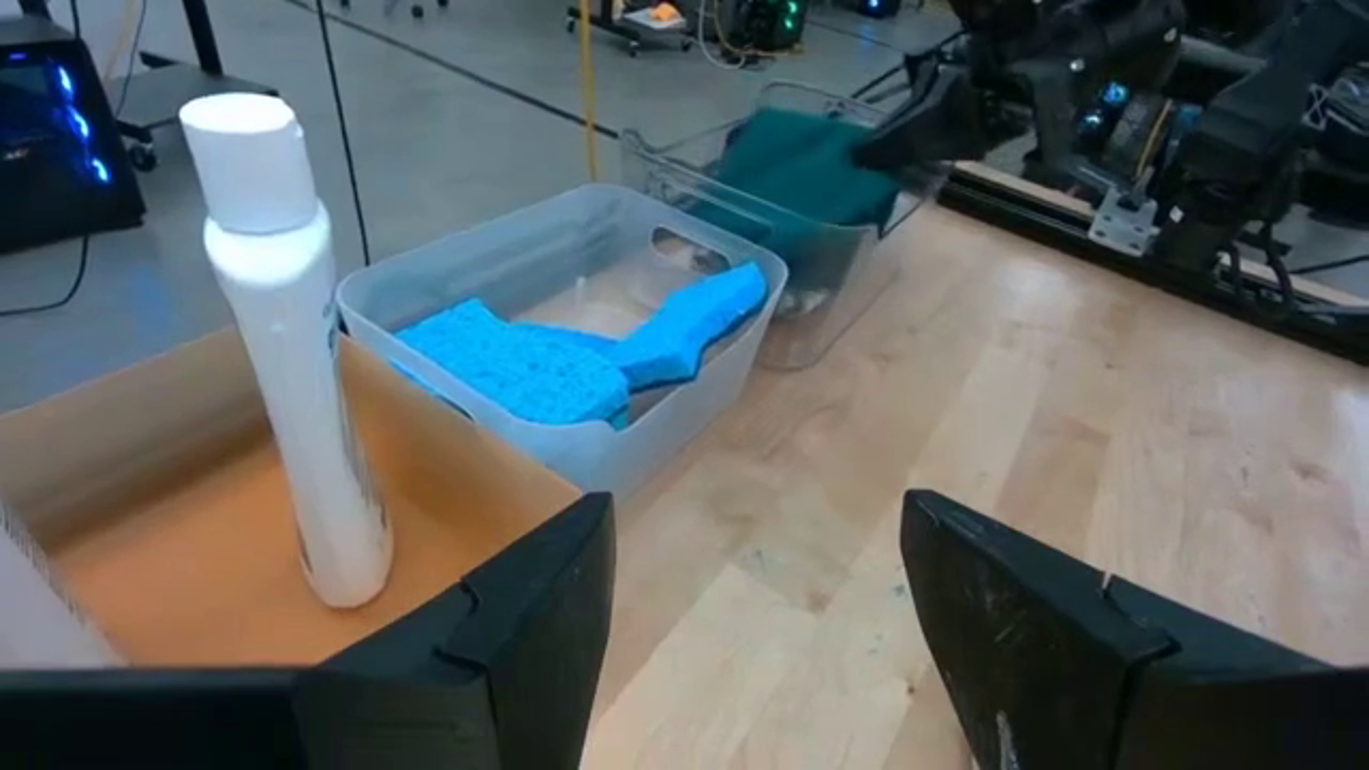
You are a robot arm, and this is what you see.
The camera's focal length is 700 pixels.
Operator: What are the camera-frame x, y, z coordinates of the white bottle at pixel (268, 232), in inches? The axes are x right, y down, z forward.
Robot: (-4.4, -1.7, 7.1)
